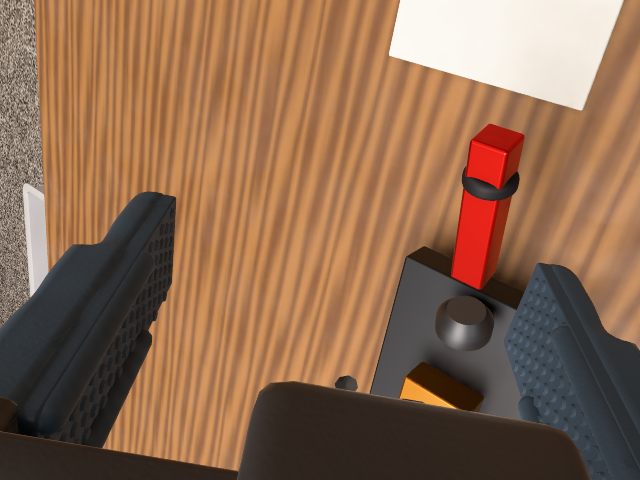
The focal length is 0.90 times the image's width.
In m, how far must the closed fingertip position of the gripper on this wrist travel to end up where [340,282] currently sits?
0.352

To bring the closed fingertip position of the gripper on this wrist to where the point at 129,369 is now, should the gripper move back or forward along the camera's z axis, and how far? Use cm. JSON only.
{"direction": "back", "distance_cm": 3.2}

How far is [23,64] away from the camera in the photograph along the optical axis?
222.9 cm

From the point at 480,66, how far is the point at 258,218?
0.253 m

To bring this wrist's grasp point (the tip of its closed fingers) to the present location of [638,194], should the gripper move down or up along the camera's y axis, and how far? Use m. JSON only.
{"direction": "up", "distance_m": 0.036}

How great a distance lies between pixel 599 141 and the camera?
35.1cm

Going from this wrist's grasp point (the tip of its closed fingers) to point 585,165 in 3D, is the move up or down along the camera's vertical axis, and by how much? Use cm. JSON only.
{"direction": "up", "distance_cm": 5.5}

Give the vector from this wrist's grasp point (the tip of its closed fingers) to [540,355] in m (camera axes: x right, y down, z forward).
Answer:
(0.045, 0.019, -0.019)

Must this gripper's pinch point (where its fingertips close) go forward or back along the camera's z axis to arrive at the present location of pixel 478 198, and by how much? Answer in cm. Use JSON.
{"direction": "forward", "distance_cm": 13.5}

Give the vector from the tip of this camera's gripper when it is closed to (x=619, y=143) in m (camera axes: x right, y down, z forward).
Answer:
(0.170, -0.066, 0.187)

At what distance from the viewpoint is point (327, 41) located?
1.475 ft

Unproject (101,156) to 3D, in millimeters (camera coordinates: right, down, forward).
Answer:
(-256, -98, 681)

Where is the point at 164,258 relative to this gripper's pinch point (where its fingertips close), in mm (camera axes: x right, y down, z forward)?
(-47, -4, -11)

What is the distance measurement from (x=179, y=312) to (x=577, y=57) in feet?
1.615

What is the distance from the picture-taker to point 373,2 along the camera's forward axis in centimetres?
41.7

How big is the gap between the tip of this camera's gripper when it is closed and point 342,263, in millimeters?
344

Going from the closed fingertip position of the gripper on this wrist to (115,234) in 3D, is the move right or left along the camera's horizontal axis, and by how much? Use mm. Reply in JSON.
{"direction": "left", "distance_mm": 53}

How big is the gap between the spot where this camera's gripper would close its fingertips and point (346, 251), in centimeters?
33.7

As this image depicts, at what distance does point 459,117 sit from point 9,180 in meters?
2.620

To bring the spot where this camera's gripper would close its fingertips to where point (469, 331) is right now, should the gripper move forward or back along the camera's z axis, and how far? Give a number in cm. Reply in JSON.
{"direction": "forward", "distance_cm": 19.7}
